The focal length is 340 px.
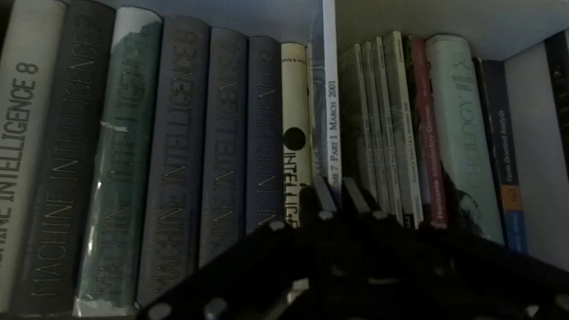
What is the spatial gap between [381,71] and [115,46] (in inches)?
9.57

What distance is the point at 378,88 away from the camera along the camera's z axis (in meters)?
0.333

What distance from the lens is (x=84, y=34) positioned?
282mm

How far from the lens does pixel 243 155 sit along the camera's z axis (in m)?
0.316

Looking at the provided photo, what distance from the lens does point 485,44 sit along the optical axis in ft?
1.155

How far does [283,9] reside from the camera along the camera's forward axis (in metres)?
0.301

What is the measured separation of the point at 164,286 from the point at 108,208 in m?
0.076

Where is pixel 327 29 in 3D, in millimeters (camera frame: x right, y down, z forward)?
(21, -63, 165)

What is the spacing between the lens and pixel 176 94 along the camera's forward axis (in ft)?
0.966

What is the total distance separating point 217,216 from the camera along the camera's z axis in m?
0.294

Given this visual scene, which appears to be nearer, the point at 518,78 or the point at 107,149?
the point at 107,149

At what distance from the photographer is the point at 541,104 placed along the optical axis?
0.344 m

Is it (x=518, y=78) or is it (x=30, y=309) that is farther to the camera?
(x=518, y=78)

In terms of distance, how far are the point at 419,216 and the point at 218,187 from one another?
0.175 metres

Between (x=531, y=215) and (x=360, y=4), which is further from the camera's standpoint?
(x=531, y=215)

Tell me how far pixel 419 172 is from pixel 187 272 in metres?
0.220

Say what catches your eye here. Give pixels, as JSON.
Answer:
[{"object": "thin white book", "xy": [331, 97]}]

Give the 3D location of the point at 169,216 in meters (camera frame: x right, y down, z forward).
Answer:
(-0.094, 0.046, 0.275)
